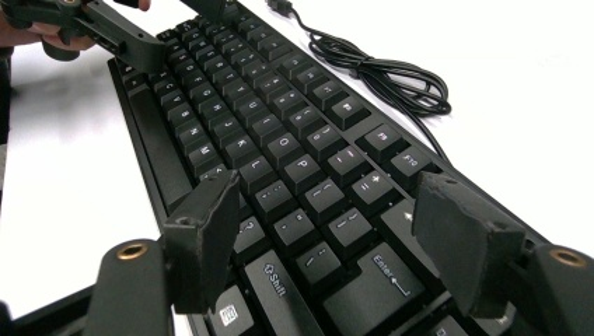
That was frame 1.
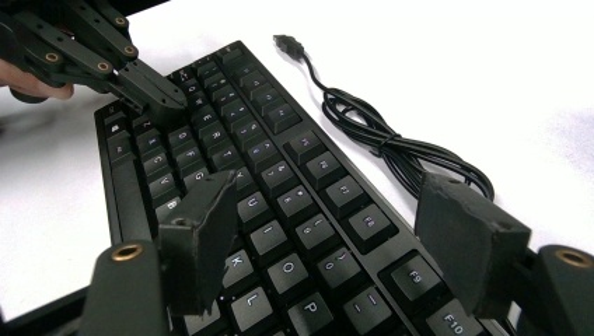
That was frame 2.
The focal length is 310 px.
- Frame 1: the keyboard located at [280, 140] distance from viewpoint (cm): 16.0
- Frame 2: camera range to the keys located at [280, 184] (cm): 15.3
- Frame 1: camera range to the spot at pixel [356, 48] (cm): 22.0
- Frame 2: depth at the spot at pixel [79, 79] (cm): 17.4
